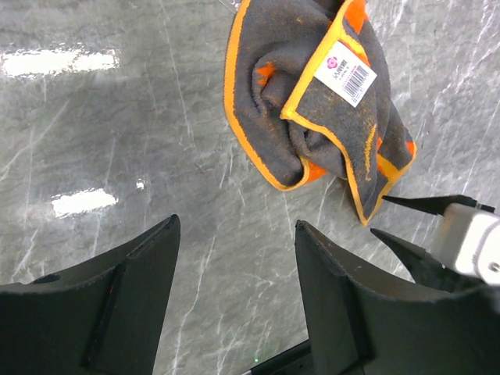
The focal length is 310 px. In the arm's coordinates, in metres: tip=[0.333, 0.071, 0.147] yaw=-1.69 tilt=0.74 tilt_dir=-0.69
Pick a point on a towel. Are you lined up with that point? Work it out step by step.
Towel: at (311, 112)
Where the gripper would land, going straight down: (174, 170)
Gap right in the image: about 0.104 m
Gap up in the image: about 0.051 m
Image right, in the arm's axes = (cos(yaw), sin(yaw)) = (cos(-1.69), sin(-1.69)) = (-0.119, -0.993)
Image up, in the arm's axes = (-sin(yaw), cos(yaw)) = (0.993, -0.119)
Move = gap right * image right + gap up * image up = 0.104 * (-0.119, -0.993) + 0.051 * (0.993, -0.119) = (0.038, -0.109) m
New position = tip + move = (0.333, 0.071) + (0.038, -0.109) = (0.371, -0.038) m
Length of the move = sqrt(0.038^2 + (-0.109)^2) = 0.115 m
Lined up (within 0.02 m)? 0.115 >= 0.02, so no
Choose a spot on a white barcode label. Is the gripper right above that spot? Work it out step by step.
White barcode label: at (342, 72)
Where the gripper would land, going straight down: (174, 170)
Gap right in the image: about 0.119 m
Gap up in the image: about 0.082 m
Image right, in the arm's axes = (cos(yaw), sin(yaw)) = (cos(-1.69), sin(-1.69)) = (-0.119, -0.993)
Image up, in the arm's axes = (-sin(yaw), cos(yaw)) = (0.993, -0.119)
Move = gap right * image right + gap up * image up = 0.119 * (-0.119, -0.993) + 0.082 * (0.993, -0.119) = (0.067, -0.128) m
New position = tip + move = (0.333, 0.071) + (0.067, -0.128) = (0.400, -0.057) m
Length of the move = sqrt(0.067^2 + (-0.128)^2) = 0.144 m
Lined up (within 0.02 m)? 0.144 >= 0.02, so no
